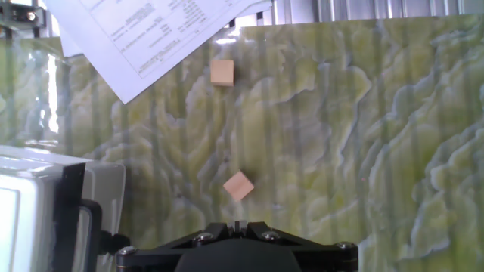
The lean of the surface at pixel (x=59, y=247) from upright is 12 deg.
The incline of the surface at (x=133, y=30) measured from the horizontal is 1 deg.
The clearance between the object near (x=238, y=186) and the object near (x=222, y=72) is 0.115 m.
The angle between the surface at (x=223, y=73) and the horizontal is 4 deg.
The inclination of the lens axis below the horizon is 88 deg.
